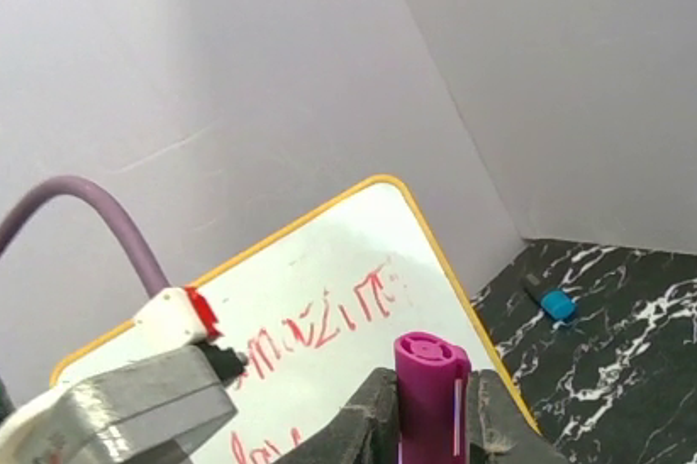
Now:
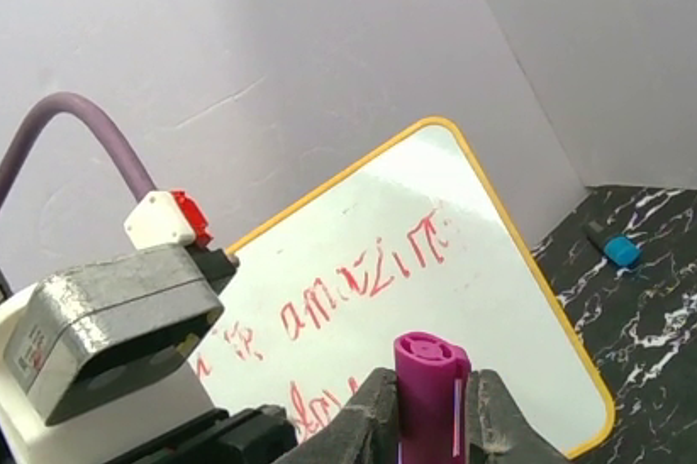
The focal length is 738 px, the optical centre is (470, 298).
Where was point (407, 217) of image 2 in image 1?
[354, 271]
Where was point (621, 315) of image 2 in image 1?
[557, 368]
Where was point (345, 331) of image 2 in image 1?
[289, 380]
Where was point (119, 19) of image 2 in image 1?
[67, 62]
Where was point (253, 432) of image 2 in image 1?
out of view
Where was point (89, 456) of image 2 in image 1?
out of view
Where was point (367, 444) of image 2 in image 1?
on the gripper
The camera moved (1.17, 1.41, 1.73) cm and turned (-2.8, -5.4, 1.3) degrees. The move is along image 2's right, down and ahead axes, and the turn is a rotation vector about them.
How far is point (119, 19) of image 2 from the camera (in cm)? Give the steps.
In image 1: (67, 62)
Lens distortion: small
With the camera's turn undone = (67, 62) rotated by (2.8, 5.4, -1.3) degrees = (142, 42)
Parallax in x = 142 - 119 = 23 px
Pixels from centre = 142 - 470 = -328 px
Depth = (focal length · move right - pixels from centre · move ahead) / parallax = (738 · 1.17 - (-328) · 1.73) / 23 = (863.46 - (-567.44)) / 23 = 1430.9 / 23 = 62.2 cm
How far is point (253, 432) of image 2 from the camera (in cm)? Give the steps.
In image 1: out of view, so can't triangulate
Estimated depth ≈ 22.1 cm
